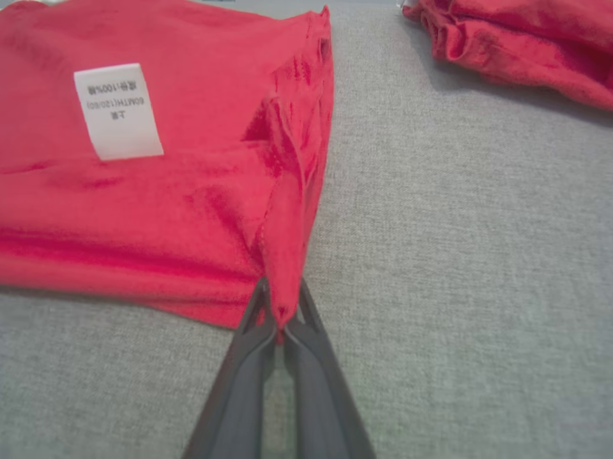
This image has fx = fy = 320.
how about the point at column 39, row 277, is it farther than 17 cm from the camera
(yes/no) no
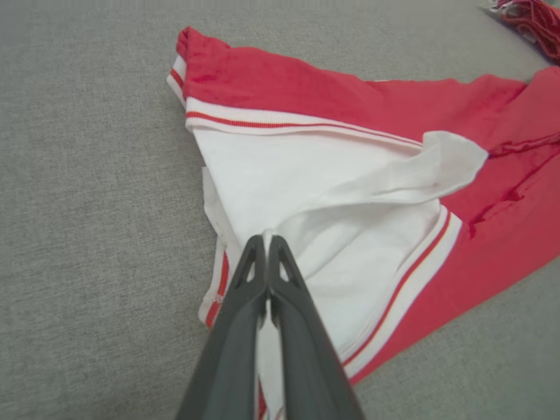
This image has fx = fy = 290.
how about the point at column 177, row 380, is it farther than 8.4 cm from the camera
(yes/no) yes
